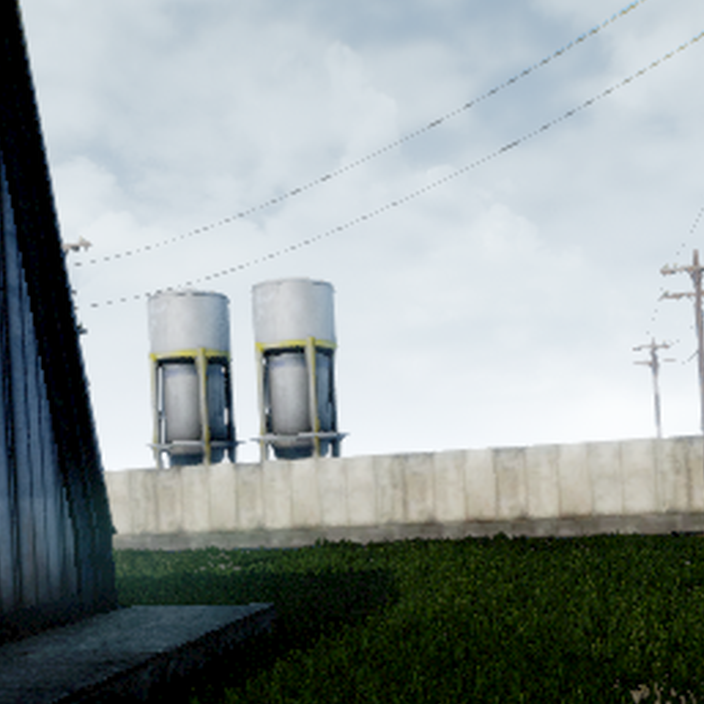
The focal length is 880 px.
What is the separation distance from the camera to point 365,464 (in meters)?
35.6

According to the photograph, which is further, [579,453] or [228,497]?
[228,497]

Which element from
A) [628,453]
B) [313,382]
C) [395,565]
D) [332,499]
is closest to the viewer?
[395,565]

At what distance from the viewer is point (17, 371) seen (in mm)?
15178

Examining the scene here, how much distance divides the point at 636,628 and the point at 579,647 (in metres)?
0.87

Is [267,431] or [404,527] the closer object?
[404,527]

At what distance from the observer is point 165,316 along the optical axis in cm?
4517

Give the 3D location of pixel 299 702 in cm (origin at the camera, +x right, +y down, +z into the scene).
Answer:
(-59, 403, 957)

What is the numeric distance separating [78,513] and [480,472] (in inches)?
820

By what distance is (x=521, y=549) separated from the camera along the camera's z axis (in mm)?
28762

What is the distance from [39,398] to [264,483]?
2166 cm

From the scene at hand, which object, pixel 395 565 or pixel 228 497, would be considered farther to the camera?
pixel 228 497

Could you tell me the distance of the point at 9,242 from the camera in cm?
1546

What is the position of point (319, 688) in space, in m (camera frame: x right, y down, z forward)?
(-0.40, 4.20, 10.36)

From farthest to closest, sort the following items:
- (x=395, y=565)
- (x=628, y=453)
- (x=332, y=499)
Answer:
1. (x=332, y=499)
2. (x=628, y=453)
3. (x=395, y=565)

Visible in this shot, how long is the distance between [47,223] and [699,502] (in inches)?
1008

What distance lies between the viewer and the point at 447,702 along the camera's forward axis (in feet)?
29.9

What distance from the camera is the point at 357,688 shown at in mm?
10811

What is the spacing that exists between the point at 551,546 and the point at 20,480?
19.5m

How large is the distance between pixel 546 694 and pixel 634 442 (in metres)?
24.7

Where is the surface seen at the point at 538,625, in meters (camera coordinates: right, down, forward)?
(3.05, 4.52, 13.69)

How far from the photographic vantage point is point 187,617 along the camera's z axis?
14873 millimetres

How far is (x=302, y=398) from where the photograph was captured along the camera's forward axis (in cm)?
4337
